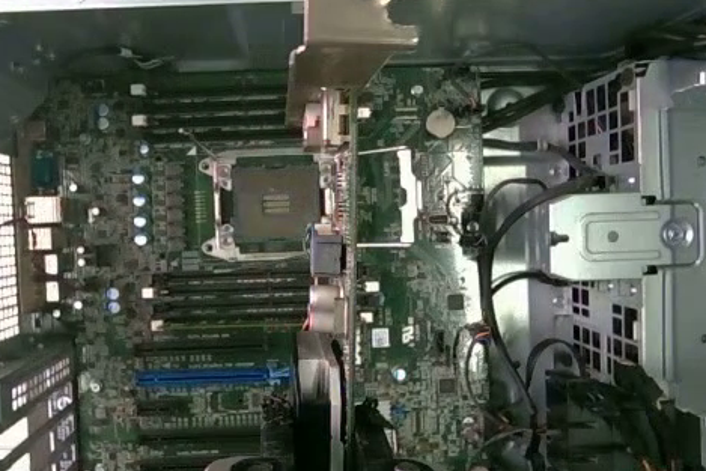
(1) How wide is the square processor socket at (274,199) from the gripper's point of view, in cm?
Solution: My estimate is 6 centimetres.
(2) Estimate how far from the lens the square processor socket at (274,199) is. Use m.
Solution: Its depth is about 0.40 metres.
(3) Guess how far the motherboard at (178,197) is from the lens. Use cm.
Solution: It's 40 centimetres away.
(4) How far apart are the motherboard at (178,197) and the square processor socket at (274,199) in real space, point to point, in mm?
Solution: Close to 65 millimetres.
